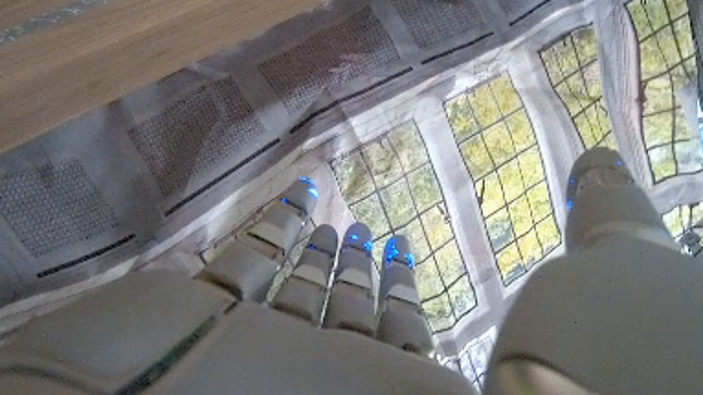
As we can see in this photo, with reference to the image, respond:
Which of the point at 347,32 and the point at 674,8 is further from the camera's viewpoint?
the point at 674,8

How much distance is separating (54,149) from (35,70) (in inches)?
6.77

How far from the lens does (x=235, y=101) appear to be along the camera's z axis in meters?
0.635

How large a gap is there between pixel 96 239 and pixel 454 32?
638 mm

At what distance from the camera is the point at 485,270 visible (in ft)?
2.405

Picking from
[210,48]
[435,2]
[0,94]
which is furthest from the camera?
[435,2]

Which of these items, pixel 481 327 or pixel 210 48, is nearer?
pixel 210 48

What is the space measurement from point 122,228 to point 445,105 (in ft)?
1.739

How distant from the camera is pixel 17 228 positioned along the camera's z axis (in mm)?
584

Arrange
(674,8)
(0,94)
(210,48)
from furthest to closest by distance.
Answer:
(674,8) → (210,48) → (0,94)

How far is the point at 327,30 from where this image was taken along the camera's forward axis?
687mm

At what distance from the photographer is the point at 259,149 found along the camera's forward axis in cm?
63.1

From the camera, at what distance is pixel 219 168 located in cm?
62.1

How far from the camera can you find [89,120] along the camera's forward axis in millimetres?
619

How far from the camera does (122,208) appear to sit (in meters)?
0.615

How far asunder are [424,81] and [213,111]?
1.096 ft

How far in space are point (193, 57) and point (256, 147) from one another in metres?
0.140

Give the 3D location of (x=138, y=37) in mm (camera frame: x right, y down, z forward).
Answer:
(-230, -159, 490)

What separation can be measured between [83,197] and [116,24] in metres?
0.267

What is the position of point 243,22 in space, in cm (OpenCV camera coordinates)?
(-14.3, -21.6, 59.2)

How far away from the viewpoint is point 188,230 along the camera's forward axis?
0.619 metres

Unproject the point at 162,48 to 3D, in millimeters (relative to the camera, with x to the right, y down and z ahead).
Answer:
(-228, -166, 545)

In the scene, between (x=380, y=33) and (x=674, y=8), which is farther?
(x=674, y=8)
